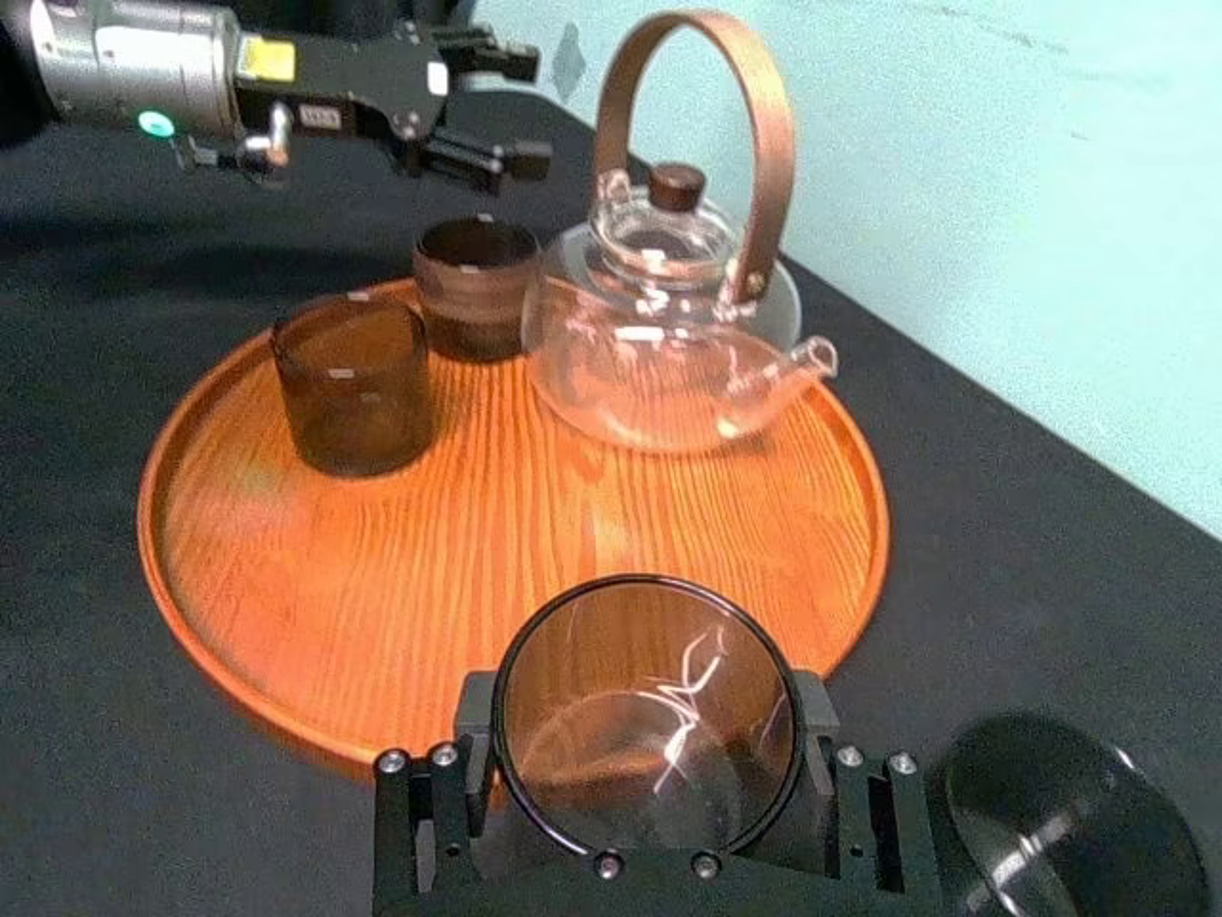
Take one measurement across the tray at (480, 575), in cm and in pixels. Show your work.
True size ≈ 28.7 cm
Edges: (140, 533), (876, 598)
Size in pixels = √((876 - 140)² + (598 - 533)²) = 739 px
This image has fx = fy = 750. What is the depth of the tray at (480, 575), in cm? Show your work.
Depth = focal length · true size / size in pixels = 750 · 28.7 / 739 = 29.1 cm
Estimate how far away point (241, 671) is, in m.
0.261
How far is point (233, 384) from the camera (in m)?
0.383
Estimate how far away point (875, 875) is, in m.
0.141
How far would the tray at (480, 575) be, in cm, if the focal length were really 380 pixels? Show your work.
Depth = focal length · true size / size in pixels = 380 · 28.7 / 739 = 14.8 cm
